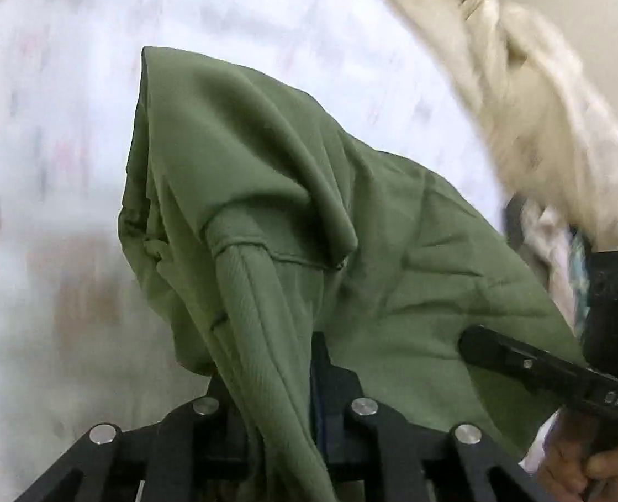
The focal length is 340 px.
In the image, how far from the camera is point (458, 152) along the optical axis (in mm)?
543

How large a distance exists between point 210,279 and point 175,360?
0.12 metres

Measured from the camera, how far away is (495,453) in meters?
0.06

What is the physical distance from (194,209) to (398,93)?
48.0cm

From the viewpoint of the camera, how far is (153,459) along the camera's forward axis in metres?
0.06

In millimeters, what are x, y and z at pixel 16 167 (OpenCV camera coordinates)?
(-188, -56, 155)

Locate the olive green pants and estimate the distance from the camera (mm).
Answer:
(281, 209), 119 mm

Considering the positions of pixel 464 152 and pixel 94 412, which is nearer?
pixel 94 412

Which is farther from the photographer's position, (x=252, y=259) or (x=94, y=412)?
(x=94, y=412)

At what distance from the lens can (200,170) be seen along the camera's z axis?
0.336ft

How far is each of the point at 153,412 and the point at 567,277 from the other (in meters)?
0.58

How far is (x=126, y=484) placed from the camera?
0.195 feet

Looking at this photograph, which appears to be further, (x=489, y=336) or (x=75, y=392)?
(x=489, y=336)

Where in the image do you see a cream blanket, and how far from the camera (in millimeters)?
(529, 65), 556 millimeters

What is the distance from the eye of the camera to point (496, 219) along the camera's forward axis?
553 millimetres

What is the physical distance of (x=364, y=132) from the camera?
393mm

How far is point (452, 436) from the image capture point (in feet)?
0.25

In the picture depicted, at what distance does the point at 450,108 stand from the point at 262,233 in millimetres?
634

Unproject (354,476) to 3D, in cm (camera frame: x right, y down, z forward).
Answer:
(1.2, 5.5, 6.9)
